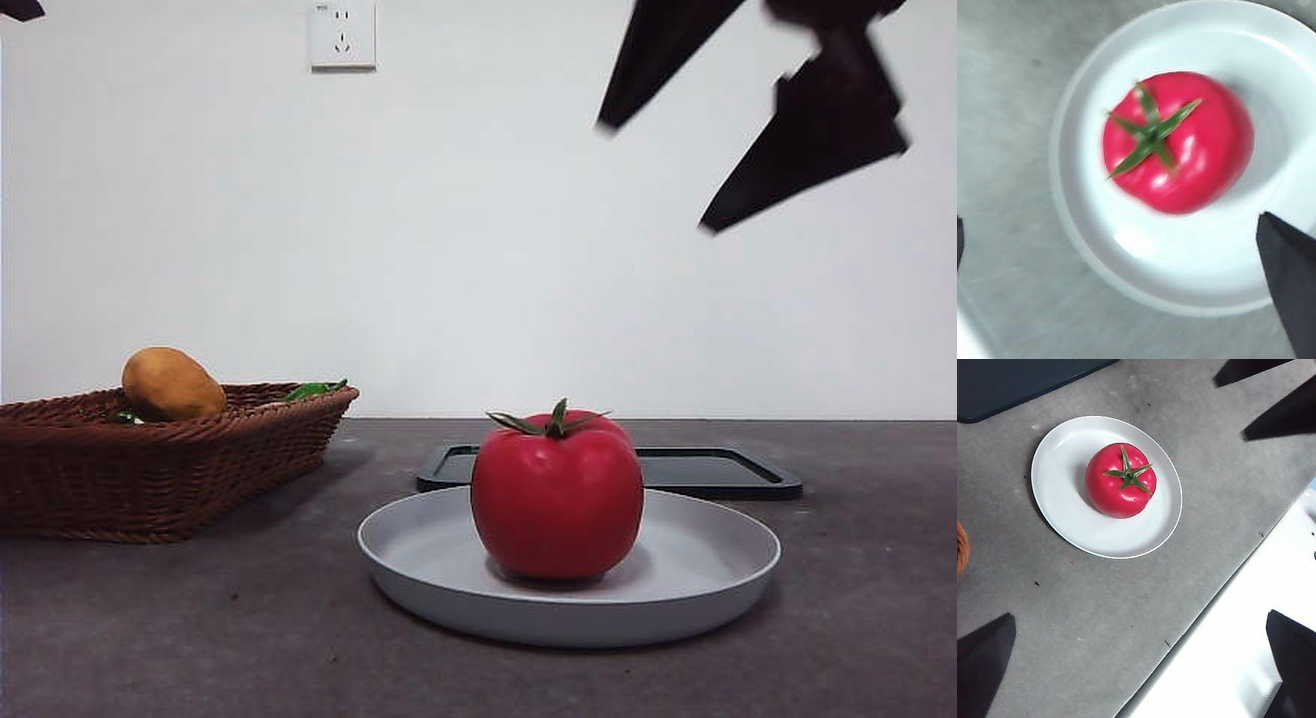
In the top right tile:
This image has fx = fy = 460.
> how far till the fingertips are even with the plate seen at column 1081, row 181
Still 164 mm.
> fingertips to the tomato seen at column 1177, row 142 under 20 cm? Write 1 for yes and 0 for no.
1
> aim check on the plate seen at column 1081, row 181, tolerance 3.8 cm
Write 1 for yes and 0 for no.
0
